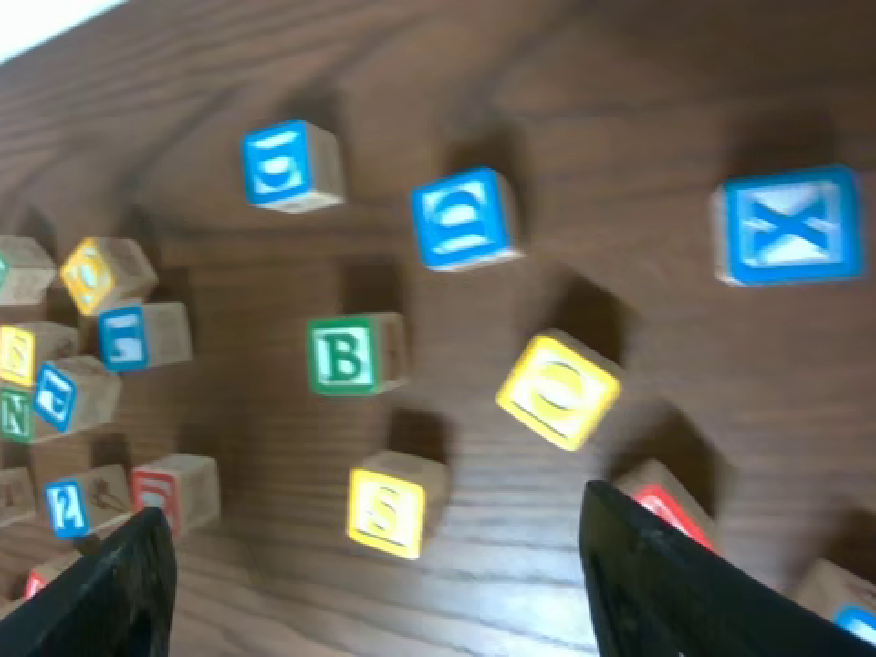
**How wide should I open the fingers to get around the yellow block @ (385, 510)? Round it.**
Just about 3cm.

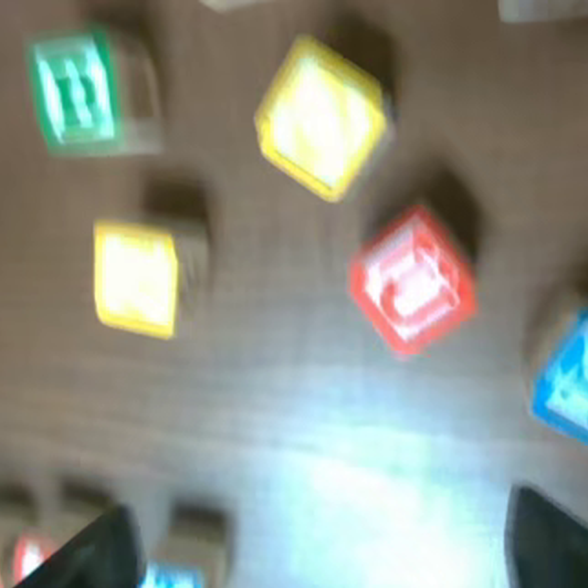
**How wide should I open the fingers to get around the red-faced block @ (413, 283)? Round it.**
Just about 3cm.

